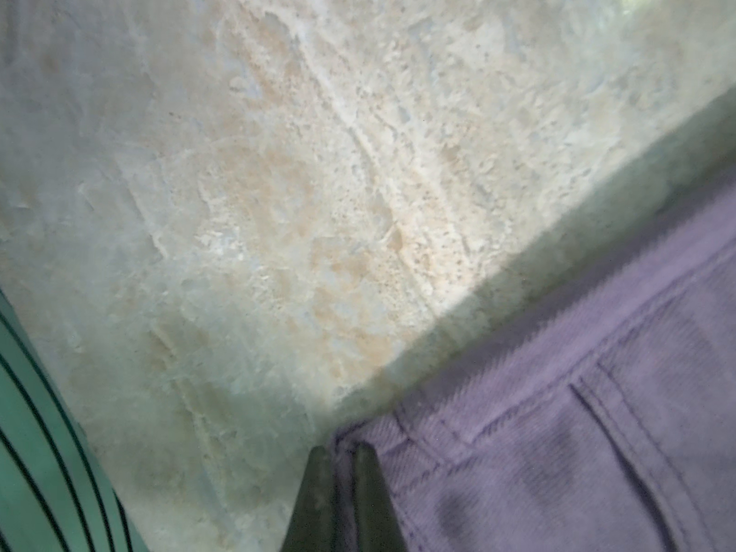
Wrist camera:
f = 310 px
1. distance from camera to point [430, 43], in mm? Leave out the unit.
89
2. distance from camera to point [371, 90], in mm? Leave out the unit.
90
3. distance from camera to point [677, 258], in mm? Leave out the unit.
91
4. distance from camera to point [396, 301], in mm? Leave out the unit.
96
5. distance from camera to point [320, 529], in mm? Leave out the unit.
63
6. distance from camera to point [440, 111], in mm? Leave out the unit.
91
